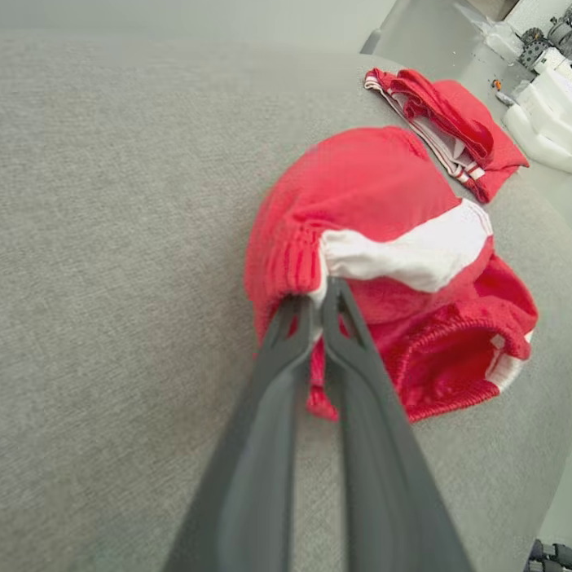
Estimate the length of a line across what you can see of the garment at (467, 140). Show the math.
True span ≈ 18.0 cm
Opposite edges: (400, 71), (505, 179)
Span in pixels = sqrt((505 - 400)^2 + (179 - 71)^2) = 151 px
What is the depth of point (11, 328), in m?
0.156
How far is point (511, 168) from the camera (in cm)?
51.8
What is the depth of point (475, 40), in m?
2.784
